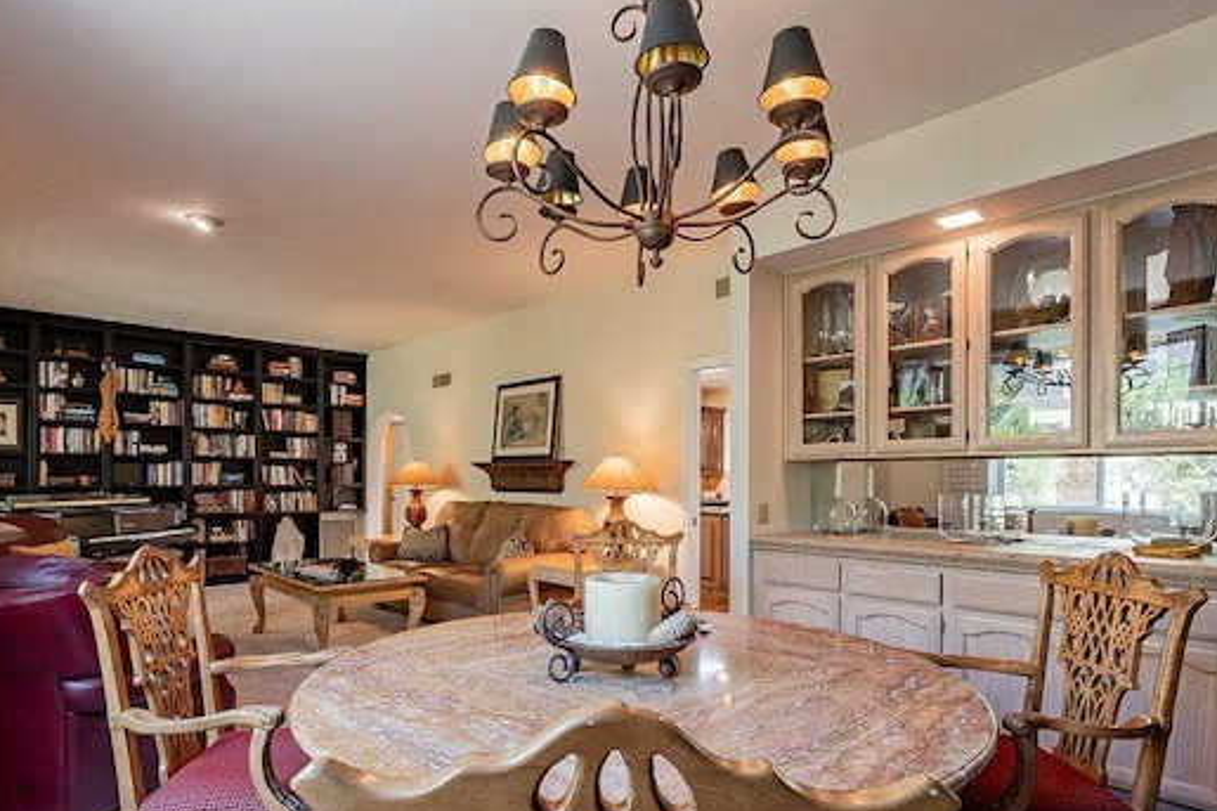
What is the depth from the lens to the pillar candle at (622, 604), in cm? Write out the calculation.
Opposite edges: (583, 608), (661, 608)
True span parallel to the image plane ≈ 15.7 cm
Span in pixels = 661 − 583 = 78 px
Focal length ≈ 760 px
Distance from the camera = focal length × true span ÷ span in pixels = 760 × 15.7 ÷ 78 = 153.0 cm
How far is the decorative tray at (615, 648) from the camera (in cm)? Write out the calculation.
Opposite edges: (533, 629), (704, 622)
True span parallel to the image plane ≈ 33.7 cm
Span in pixels = √((704 − 533)² + (629 − 622)²) = 171 px
Distance from the camera = focal length × true span ÷ span in pixels = 760 × 33.7 ÷ 171 = 149.8 cm
